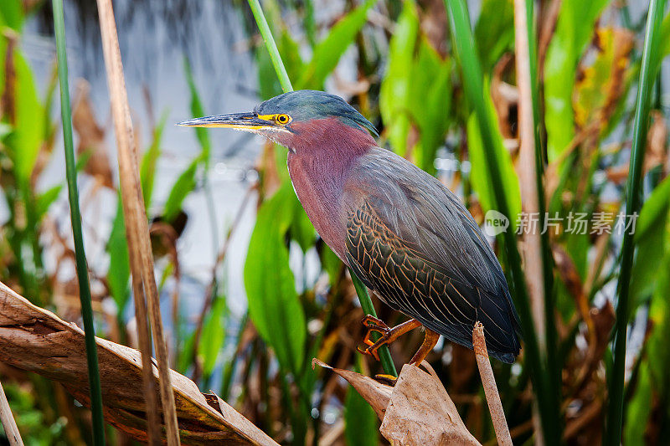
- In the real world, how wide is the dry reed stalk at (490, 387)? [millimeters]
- 8mm.
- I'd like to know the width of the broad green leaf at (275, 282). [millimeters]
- 46mm.
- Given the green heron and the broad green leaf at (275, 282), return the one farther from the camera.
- The broad green leaf.
